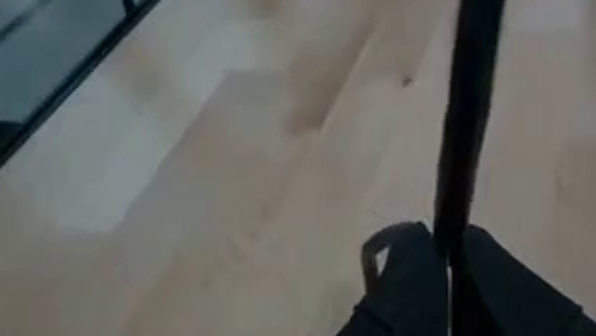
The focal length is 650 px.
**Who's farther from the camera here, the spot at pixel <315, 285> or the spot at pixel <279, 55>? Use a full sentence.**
Of the spot at pixel <315, 285> and the spot at pixel <279, 55>, the one farther from the camera is the spot at pixel <279, 55>.

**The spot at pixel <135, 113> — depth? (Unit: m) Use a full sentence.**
Looking through the camera, the spot at pixel <135, 113> is about 0.422 metres away.

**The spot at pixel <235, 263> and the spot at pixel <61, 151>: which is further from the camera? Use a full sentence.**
In this photo, of the spot at pixel <235, 263> and the spot at pixel <61, 151>, the more distant one is the spot at pixel <61, 151>.

